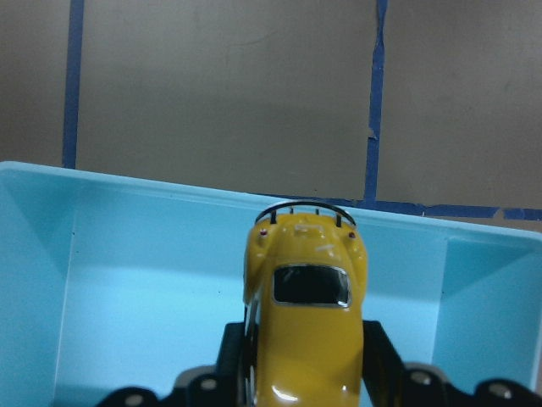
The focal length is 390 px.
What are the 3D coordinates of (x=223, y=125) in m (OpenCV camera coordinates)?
(-0.042, -0.061, 0.315)

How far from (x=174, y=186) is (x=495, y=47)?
0.979ft

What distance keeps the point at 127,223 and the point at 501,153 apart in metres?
0.32

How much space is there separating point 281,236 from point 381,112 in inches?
8.56

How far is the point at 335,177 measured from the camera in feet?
1.06

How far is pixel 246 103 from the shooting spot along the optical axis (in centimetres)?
31.6

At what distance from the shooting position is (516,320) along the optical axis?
250mm

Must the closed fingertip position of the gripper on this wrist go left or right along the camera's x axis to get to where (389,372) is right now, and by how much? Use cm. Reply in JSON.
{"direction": "right", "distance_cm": 2.4}

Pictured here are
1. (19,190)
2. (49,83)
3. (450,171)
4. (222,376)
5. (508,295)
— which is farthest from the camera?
(450,171)

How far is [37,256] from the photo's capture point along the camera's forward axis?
0.26m

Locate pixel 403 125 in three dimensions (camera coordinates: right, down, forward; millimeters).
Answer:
(107, -63, 327)

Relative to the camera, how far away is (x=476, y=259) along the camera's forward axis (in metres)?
0.29

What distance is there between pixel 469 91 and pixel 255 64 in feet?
0.60

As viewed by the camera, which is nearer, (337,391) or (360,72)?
(337,391)

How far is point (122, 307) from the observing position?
309mm

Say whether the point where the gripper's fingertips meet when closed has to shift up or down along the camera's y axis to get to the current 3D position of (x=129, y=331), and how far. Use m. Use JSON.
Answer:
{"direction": "down", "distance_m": 0.044}

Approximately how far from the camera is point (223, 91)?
31.4cm

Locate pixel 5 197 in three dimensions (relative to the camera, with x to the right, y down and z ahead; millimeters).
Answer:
(-153, -2, 221)

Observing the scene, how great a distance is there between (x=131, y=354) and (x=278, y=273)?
9.05 inches

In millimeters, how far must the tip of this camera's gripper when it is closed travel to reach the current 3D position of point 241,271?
159

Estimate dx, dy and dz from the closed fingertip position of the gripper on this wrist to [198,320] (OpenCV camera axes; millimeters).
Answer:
(-73, 35, 154)

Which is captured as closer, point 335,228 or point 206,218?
point 335,228

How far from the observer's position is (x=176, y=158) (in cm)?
31.1

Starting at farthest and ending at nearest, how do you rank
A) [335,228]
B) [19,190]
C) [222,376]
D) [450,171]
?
[450,171], [19,190], [335,228], [222,376]

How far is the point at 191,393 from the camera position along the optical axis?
107 millimetres
